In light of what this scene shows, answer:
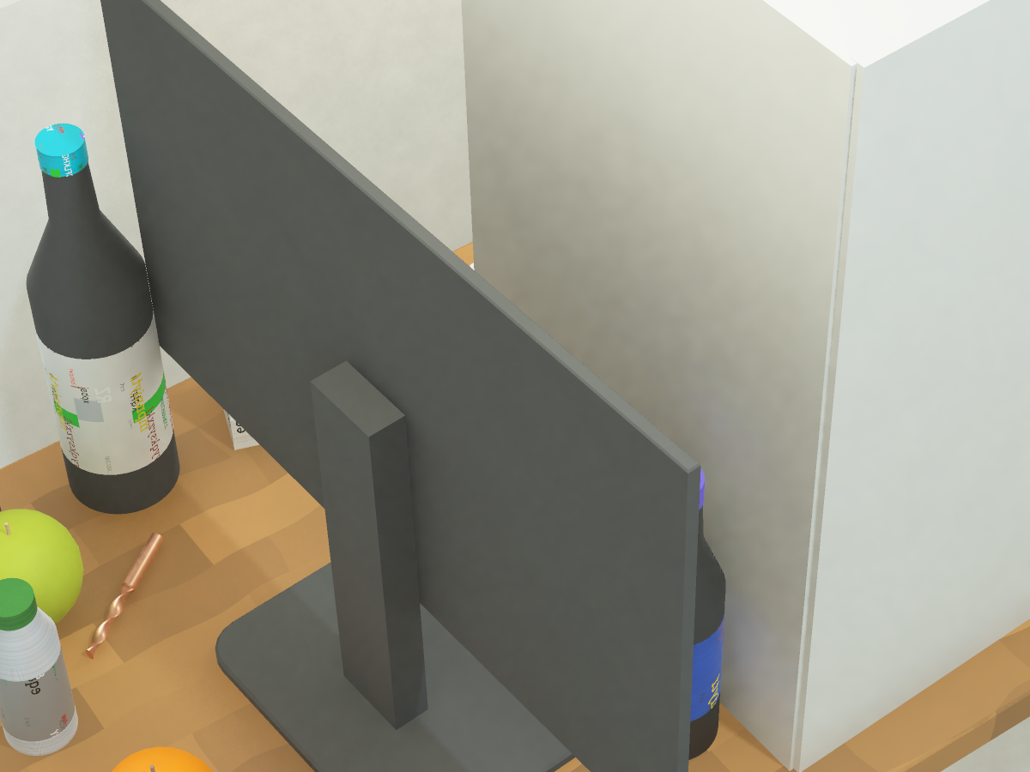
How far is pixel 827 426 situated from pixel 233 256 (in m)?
0.377

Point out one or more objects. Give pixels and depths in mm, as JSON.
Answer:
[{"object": "monitor", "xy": [411, 453], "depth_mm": 1495}]

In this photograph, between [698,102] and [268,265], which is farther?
[268,265]

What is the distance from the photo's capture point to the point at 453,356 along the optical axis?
138.7 cm

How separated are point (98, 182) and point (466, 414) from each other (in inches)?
25.64

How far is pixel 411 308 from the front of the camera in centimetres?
140.0

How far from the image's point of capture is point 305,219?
4.775ft

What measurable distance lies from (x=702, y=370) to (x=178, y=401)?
1.664 feet

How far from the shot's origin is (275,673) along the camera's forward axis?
1.690 m

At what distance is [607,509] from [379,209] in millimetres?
196

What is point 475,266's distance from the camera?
1.677 m

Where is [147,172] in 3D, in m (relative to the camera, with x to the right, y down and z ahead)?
(-0.223, -0.129, 1.616)

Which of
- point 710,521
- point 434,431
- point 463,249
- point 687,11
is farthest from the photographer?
point 463,249

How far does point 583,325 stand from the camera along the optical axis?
62.62 inches

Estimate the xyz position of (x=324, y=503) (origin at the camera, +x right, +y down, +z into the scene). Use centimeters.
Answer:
(-11.8, 7.3, 164.5)

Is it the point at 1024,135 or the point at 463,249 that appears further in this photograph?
the point at 463,249

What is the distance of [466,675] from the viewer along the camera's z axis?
168.5cm

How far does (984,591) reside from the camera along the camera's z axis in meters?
1.652
